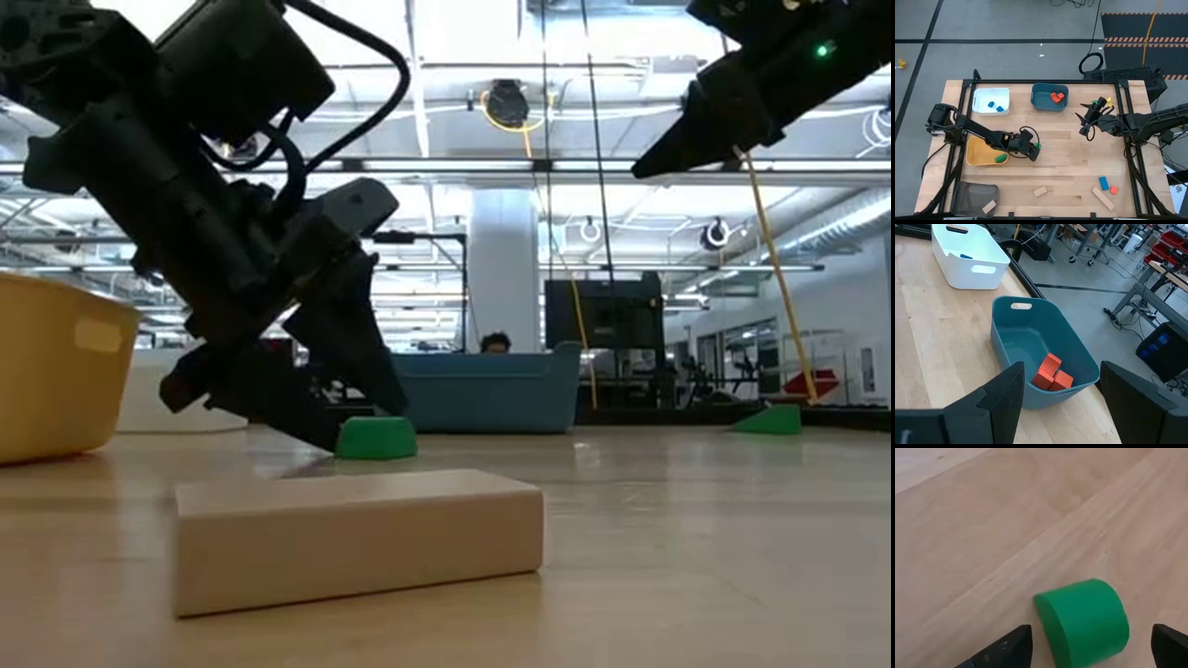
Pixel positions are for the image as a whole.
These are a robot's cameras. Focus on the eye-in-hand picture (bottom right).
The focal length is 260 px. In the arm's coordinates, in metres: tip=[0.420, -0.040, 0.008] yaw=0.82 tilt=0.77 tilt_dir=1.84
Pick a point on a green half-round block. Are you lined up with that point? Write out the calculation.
Green half-round block: pixel (1082, 626)
Where the gripper would land if lowered vertically: (1089, 640)
Gap right in the picture ≈ -0.008 m
Gap up in the picture ≈ 0.005 m
Picture right, in the arm's axes = (cos(yaw), sin(yaw)) = (cos(0.82), sin(0.82)) = (0.682, 0.731)
Picture up, in the arm's axes = (-sin(yaw), cos(yaw)) = (-0.731, 0.682)
Move = gap right × picture right + gap up × picture up = -0.008 × (0.682, 0.731) + 0.005 × (-0.731, 0.682) = (-0.009, -0.002) m
New position = tip + move = (0.420, -0.040) + (-0.009, -0.002) = (0.411, -0.042) m
Length of the move = √((-0.009)² + (-0.002)²) = 0.009 m
Lined up (within 0.02 m)? 0.009 < 0.02, so yes
